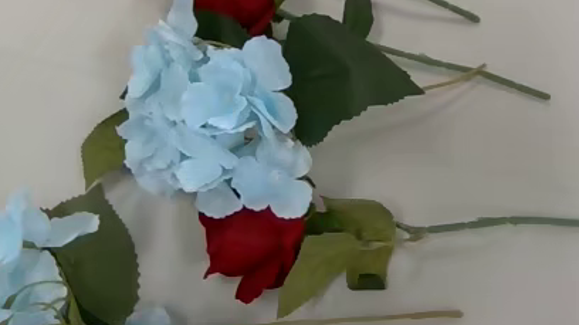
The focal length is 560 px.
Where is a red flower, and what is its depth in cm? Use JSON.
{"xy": [263, 250], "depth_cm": 32.2}
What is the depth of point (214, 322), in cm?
35.2
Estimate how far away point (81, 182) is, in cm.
37.8
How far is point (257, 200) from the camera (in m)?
0.316
